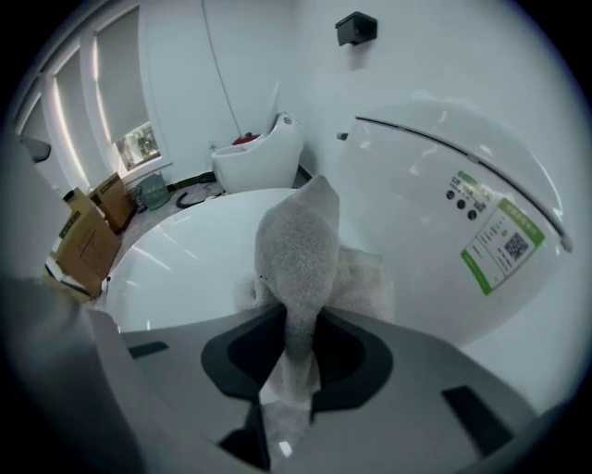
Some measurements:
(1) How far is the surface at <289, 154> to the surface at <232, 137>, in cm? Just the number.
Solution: 93.8
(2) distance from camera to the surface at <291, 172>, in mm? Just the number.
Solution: 917
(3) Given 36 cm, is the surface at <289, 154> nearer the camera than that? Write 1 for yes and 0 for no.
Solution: 0
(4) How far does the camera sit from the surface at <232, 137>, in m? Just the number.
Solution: 1.222
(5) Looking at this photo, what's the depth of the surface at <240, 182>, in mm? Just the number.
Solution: 882
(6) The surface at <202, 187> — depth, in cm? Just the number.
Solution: 132.7
